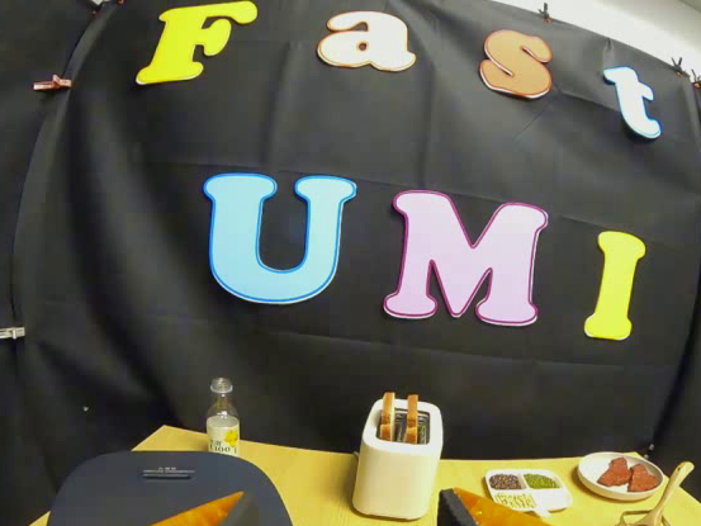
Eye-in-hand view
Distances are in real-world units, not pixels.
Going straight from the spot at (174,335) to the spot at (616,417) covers 105.6 centimeters.
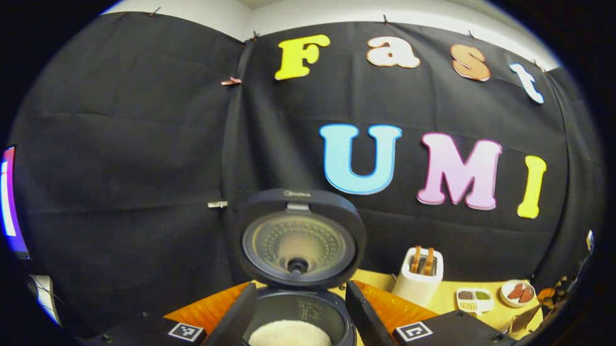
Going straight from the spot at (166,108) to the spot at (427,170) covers 111.6 centimeters.
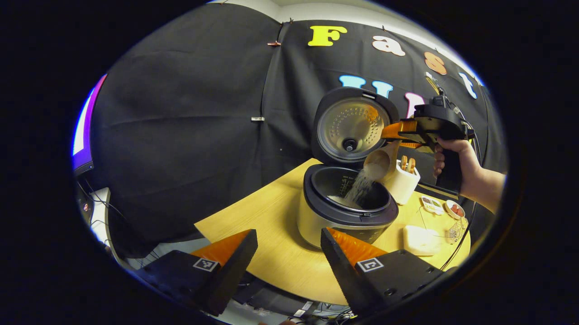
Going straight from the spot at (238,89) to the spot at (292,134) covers 49.1 centimeters.
